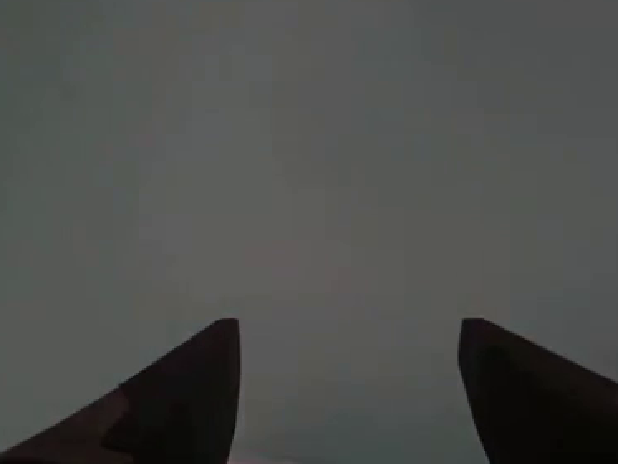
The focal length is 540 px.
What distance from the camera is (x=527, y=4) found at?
8.54 inches

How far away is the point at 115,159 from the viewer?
20.2 cm

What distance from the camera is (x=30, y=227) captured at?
19.4cm

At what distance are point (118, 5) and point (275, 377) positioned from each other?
0.169 m

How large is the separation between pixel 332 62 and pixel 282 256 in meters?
0.082

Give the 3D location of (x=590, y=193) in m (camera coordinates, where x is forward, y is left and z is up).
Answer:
(0.187, -0.098, 0.013)

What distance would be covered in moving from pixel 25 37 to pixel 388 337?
0.631 feet

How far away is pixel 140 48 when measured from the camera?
22.0cm

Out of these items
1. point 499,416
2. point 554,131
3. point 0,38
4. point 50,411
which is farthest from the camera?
point 0,38

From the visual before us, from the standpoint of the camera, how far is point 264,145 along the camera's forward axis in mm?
201

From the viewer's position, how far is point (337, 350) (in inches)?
6.79

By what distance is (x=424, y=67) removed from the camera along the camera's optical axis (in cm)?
20.9

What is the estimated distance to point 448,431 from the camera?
6.37 inches

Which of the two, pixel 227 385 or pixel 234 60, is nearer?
pixel 227 385

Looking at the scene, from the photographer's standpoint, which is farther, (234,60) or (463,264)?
(234,60)

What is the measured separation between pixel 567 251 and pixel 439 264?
43mm

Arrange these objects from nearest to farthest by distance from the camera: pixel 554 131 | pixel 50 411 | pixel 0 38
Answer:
pixel 50 411 < pixel 554 131 < pixel 0 38

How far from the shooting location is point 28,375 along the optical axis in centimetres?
17.5

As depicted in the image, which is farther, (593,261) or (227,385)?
(593,261)

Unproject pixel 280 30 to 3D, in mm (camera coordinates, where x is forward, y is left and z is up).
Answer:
(219, 11, 81)

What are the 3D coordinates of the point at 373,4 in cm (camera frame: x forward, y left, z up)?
(22.1, -2.6, 9.2)

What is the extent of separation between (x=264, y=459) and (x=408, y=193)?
10.1 cm

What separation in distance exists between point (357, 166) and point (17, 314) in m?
0.130
